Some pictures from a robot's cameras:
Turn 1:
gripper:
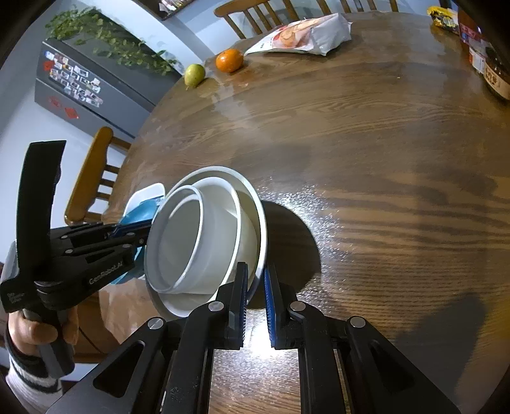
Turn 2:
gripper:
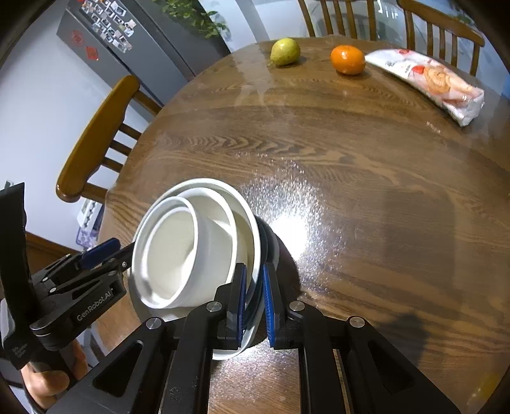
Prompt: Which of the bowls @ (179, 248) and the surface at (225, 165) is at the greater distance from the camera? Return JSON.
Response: {"result": "surface at (225, 165)"}

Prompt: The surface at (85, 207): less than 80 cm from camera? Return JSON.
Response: {"result": false}

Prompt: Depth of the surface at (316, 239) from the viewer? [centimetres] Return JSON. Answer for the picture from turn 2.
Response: {"result_cm": 18.0}

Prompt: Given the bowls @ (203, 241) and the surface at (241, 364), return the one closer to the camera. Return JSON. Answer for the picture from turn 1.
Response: {"result": "bowls @ (203, 241)"}

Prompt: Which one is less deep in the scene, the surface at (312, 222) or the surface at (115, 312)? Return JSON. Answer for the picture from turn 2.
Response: {"result": "surface at (312, 222)"}

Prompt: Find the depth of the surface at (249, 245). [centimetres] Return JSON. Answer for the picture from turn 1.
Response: {"result_cm": 13.0}

